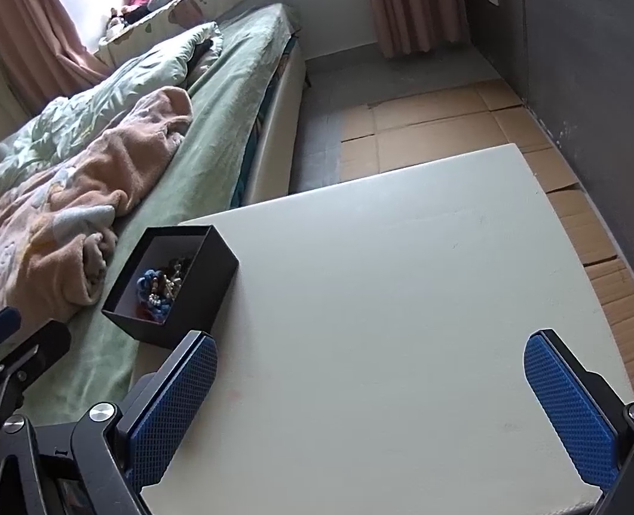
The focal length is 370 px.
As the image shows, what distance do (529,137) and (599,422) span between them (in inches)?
45.80

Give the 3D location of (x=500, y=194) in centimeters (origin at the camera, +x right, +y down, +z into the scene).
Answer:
(17.8, -6.0, 32.4)

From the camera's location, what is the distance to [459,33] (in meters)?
1.397

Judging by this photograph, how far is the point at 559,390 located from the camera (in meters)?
0.076

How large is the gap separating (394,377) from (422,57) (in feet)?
5.523

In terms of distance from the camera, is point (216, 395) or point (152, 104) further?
point (152, 104)

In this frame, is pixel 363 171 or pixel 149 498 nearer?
pixel 149 498

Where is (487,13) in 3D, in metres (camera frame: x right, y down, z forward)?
(0.646, -0.963, 1.102)

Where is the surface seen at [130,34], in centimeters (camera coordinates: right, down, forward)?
(-106.1, -115.2, 154.0)

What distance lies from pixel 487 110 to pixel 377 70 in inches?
25.75

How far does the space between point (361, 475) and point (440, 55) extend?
5.790 feet

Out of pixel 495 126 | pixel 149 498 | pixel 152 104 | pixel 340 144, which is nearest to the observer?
pixel 149 498

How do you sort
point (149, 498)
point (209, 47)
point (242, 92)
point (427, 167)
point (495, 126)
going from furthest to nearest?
point (495, 126), point (209, 47), point (242, 92), point (427, 167), point (149, 498)

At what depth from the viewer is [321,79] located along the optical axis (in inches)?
65.64

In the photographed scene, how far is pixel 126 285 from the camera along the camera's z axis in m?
0.364

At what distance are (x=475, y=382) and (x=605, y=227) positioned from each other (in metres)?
0.759

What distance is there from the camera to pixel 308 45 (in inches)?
63.53

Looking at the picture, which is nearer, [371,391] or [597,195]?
[371,391]

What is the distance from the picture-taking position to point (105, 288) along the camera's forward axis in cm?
45.7

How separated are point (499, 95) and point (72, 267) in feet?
4.529

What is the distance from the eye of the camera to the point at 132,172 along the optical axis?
1.852ft

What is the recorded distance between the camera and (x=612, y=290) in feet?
1.984

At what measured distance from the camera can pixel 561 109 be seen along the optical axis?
79.9 centimetres
